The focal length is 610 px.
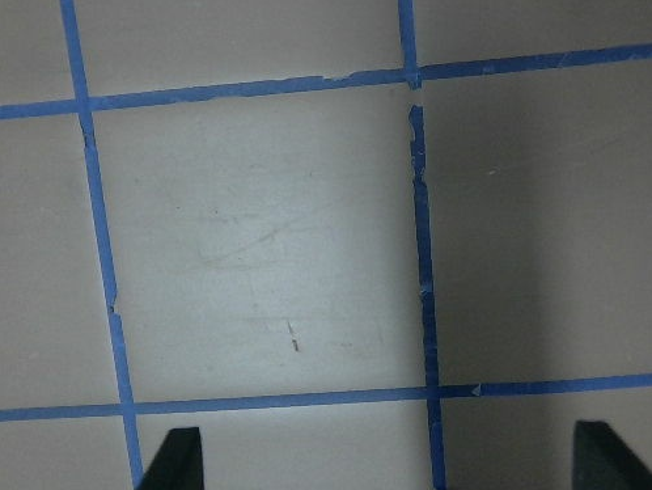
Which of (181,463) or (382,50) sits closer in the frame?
(181,463)

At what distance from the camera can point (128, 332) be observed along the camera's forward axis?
479 millimetres

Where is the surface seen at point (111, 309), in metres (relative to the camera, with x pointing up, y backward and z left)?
(-0.050, -0.476, 0.166)

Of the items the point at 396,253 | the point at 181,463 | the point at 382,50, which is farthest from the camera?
the point at 396,253

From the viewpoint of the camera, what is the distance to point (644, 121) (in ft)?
1.369

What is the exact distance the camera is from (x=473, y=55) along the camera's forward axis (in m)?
0.417

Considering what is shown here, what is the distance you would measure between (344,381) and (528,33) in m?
0.288

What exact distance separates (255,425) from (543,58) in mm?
349

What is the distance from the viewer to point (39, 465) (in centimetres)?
50.9

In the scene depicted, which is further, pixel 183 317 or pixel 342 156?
pixel 183 317

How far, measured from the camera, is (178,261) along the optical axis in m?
0.464

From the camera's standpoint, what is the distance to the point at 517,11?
40.8cm

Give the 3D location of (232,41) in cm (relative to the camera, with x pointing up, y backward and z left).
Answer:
(14.5, -42.7, 6.6)

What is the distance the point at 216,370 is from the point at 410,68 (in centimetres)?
27.1

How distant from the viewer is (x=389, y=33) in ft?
1.371

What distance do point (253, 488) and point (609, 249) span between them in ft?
1.090

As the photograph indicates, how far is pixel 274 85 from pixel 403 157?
0.349ft

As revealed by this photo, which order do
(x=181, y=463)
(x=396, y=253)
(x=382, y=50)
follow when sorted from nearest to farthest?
(x=181, y=463) → (x=382, y=50) → (x=396, y=253)

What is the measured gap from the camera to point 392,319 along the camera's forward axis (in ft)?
1.511

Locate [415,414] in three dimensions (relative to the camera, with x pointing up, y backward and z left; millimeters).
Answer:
(-131, -475, -69)

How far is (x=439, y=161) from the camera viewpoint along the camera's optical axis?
434mm

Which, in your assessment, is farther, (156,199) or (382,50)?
(156,199)

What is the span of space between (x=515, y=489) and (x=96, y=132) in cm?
42.1
